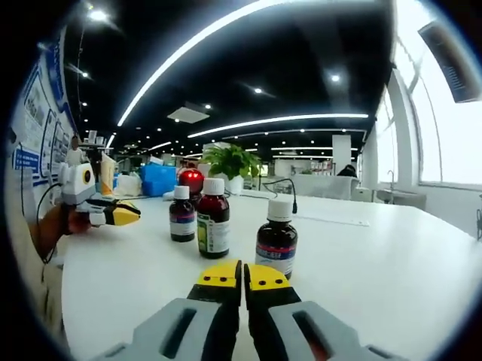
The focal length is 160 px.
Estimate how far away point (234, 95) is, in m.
3.301
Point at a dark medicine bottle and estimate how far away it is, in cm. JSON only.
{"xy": [181, 210], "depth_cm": 25.8}
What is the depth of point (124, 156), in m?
4.978
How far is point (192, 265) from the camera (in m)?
0.186
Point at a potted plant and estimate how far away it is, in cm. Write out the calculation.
Position in the image: (231, 163)
Edges: (211, 148), (246, 176)
Size in pixels = √((246 − 211)² + (176 − 148)²) = 45 px
Real size ≈ 28.2 cm
Distance from the camera = focal length × real size ÷ size in pixels = 160 × 28.2 ÷ 45 = 100.3 cm
